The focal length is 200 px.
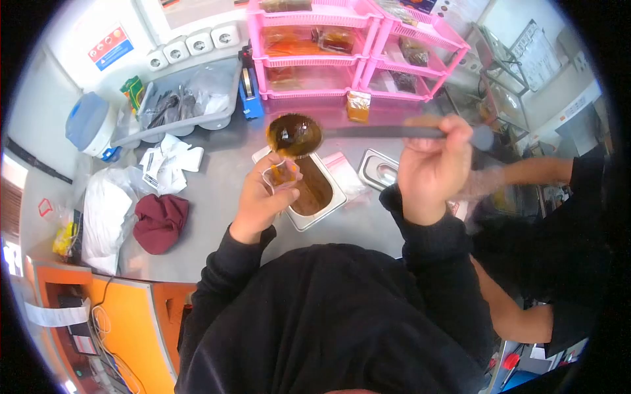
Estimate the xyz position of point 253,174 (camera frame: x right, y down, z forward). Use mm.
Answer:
(-68, -32, 240)

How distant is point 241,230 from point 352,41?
23.25 inches

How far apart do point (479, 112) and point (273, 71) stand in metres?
0.997

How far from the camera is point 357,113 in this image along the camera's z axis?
0.587 meters

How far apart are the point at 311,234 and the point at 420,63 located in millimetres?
704

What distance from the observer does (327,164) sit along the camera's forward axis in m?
0.518

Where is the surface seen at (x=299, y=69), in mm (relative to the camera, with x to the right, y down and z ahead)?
(-35, -468, 610)

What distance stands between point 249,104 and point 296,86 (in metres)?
0.201

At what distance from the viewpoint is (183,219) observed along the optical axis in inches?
18.24

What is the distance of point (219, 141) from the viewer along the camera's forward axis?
59.0cm

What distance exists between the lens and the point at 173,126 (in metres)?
0.498

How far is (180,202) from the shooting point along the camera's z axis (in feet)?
1.506

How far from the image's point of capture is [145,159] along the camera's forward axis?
0.486m

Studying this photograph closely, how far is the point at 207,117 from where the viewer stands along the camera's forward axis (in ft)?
1.580

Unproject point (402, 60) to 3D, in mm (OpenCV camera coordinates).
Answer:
(296, -447, 479)

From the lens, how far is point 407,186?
0.193m

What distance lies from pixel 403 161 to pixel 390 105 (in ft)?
2.277

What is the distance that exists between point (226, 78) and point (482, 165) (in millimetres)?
848
